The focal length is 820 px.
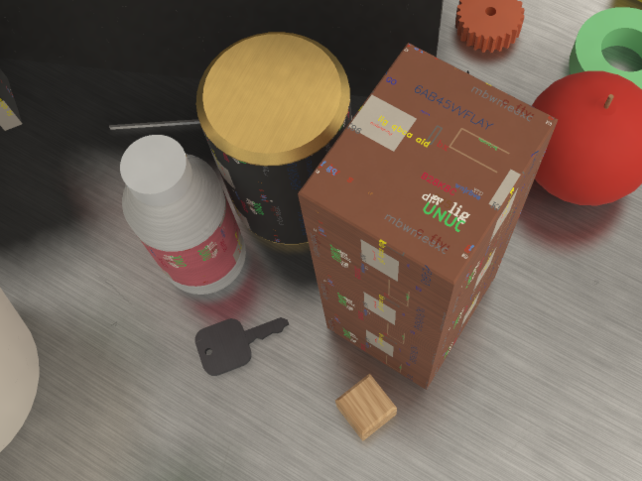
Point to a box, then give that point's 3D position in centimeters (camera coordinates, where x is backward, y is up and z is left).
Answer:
[419,208], at (-28.5, 1.1, -3.4)

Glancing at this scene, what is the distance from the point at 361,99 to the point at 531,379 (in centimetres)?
19.8

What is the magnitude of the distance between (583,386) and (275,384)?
0.166 m

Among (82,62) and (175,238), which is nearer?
(175,238)

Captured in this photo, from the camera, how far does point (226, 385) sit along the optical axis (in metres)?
0.450

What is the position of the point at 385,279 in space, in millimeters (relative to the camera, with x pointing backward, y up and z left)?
(-315, -15, -25)

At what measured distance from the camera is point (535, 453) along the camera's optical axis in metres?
0.426

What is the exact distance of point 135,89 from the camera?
524 millimetres

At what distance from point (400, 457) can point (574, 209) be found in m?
0.175

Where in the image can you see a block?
(366, 407)

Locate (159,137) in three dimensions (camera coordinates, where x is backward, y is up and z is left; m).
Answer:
(-0.376, 0.047, 0.074)

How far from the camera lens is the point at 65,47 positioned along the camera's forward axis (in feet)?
1.686

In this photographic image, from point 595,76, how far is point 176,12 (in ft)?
0.767

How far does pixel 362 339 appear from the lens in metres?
0.429

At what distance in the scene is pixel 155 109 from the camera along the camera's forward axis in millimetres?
518

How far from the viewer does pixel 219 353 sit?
453mm

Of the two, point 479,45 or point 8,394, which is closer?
point 8,394

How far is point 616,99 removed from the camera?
422 mm
